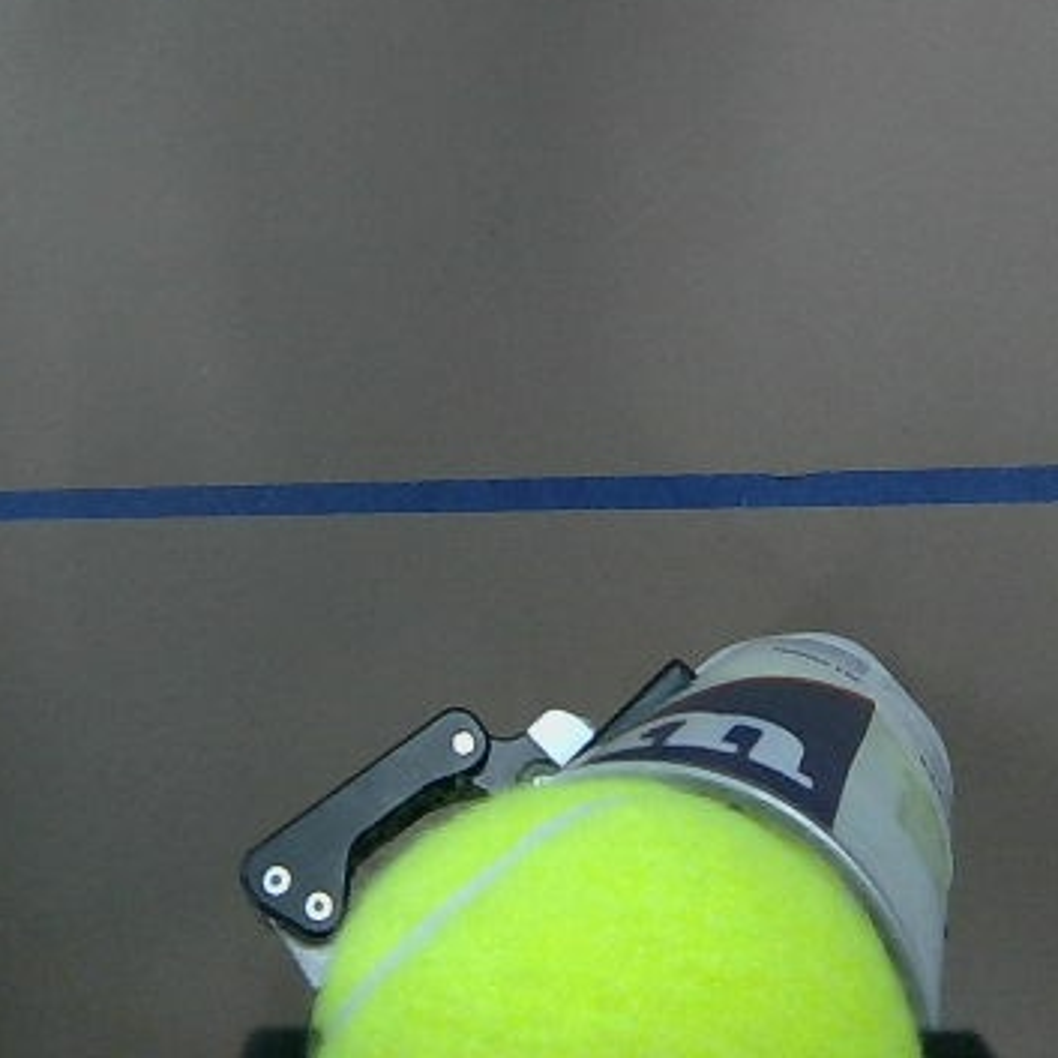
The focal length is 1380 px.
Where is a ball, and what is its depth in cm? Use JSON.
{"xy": [585, 915], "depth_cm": 14.8}
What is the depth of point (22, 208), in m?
0.477
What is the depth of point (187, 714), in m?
0.444
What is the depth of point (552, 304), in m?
0.422
